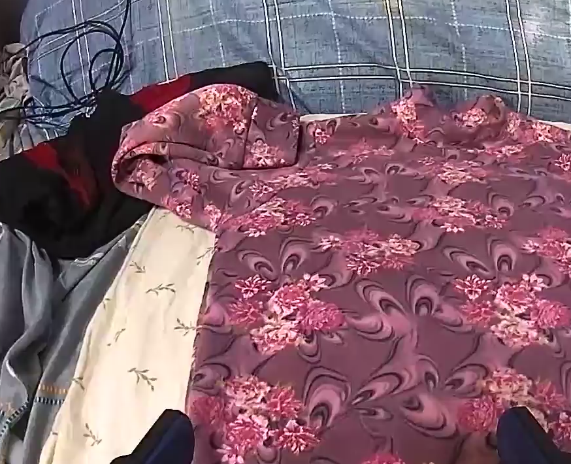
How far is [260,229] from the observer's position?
37.2 centimetres

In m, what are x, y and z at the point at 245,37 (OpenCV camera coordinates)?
(-0.064, -0.283, 0.539)

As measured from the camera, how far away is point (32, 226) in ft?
1.517

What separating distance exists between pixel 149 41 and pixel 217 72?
0.148 metres

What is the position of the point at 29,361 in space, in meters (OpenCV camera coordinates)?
(-0.267, 0.117, 0.337)

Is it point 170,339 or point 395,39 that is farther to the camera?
point 395,39

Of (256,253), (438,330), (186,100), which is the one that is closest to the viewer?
(438,330)

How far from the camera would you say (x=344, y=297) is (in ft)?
0.953

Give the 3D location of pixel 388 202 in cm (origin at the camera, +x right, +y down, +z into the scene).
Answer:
(9.8, -3.0, 38.3)

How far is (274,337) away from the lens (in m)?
0.278

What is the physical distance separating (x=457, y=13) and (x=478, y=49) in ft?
0.200

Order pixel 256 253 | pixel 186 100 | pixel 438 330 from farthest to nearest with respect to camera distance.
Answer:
pixel 186 100 > pixel 256 253 > pixel 438 330

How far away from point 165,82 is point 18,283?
350 mm

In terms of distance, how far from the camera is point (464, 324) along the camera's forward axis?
0.822 feet

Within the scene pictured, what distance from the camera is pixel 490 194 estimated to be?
0.365 metres

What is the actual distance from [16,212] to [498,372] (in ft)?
1.819

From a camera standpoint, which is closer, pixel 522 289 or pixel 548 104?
pixel 522 289

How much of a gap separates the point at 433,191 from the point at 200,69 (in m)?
0.387

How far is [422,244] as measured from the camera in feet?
1.067

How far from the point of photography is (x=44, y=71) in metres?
0.607

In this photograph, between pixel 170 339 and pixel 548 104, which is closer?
pixel 170 339

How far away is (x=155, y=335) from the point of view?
0.313m

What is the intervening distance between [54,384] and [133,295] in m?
0.116
